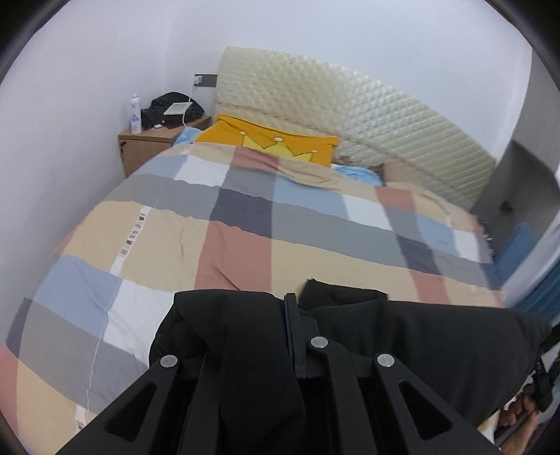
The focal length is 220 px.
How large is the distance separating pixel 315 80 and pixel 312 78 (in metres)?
0.016

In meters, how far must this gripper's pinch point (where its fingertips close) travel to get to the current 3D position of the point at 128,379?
0.359

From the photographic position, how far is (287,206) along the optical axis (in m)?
0.679

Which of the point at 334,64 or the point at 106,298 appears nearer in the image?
the point at 106,298

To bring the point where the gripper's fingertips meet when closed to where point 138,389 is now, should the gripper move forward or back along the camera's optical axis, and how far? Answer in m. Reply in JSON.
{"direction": "back", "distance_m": 0.081}

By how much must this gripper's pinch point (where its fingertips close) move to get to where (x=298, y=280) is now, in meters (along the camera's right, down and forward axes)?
(0.050, 0.051, 0.371)

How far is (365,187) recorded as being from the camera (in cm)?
86.8

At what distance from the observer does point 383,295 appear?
1.508ft

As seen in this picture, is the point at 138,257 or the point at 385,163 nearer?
the point at 138,257

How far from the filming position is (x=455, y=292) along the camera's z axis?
1.894 ft

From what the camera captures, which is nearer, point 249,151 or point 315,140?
point 249,151

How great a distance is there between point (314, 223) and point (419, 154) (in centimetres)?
83.1

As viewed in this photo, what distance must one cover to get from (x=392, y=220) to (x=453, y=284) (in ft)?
1.174

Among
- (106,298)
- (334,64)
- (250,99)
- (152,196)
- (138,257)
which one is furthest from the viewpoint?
(250,99)

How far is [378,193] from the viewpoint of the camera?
0.859 meters

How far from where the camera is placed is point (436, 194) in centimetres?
101.6

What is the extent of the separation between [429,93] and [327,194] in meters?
0.911

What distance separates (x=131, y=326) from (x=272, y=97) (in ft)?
3.625

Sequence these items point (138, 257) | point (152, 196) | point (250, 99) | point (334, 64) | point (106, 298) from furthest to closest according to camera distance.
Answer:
point (250, 99) > point (334, 64) > point (152, 196) > point (138, 257) > point (106, 298)

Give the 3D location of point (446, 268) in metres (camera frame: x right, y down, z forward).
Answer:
(0.660, 0.094, 0.647)

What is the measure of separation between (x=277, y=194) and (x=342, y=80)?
70.6 centimetres

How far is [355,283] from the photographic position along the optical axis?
53.1 centimetres

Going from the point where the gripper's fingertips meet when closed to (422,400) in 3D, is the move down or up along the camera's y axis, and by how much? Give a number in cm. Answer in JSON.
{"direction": "down", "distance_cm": 1.8}

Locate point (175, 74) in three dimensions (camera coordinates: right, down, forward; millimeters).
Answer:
(-655, -1088, 940)

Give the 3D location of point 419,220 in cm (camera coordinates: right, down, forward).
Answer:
(61.4, -10.3, 77.9)

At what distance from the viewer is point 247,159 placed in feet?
2.557

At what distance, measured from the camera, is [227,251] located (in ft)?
1.674
